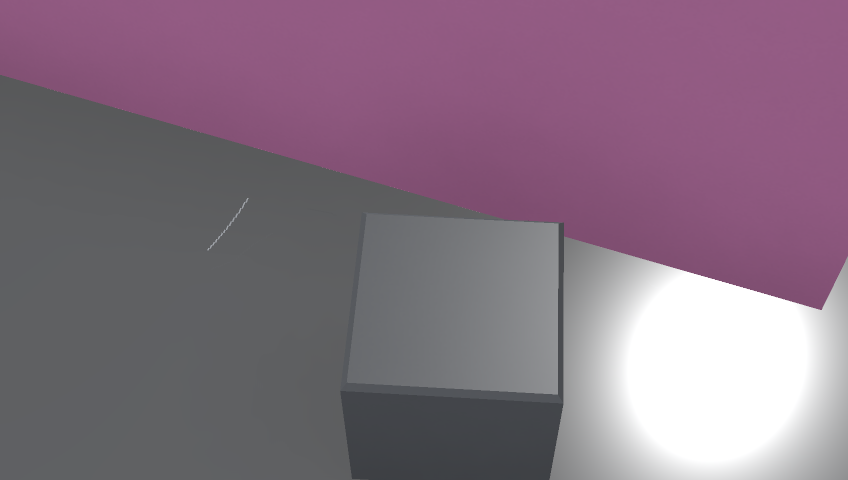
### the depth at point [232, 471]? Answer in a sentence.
I'd say 23.9 cm.

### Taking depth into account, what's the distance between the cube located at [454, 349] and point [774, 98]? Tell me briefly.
roughly 7.3 cm

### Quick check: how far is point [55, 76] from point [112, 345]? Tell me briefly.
Around 7.6 cm.

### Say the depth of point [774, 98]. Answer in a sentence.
I'd estimate 21.7 cm.

